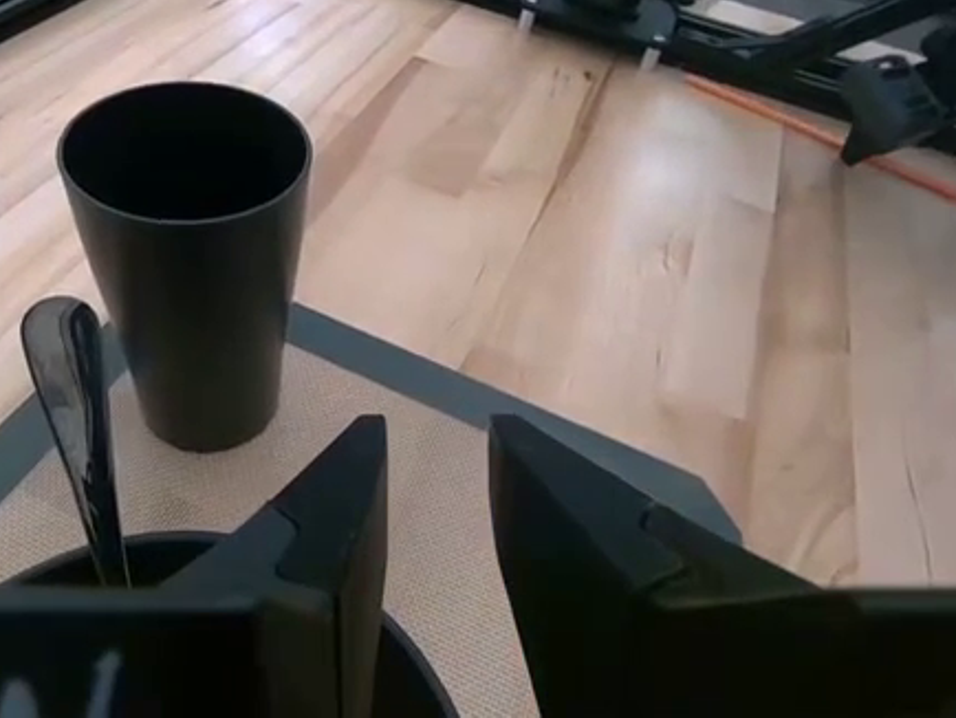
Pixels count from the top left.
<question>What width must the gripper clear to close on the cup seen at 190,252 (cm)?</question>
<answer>7 centimetres</answer>
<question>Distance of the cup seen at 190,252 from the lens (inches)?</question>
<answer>8 inches</answer>
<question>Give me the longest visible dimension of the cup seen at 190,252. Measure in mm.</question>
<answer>140 millimetres</answer>
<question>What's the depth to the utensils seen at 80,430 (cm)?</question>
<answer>18 centimetres</answer>
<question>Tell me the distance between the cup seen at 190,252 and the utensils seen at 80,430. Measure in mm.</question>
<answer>59 millimetres</answer>
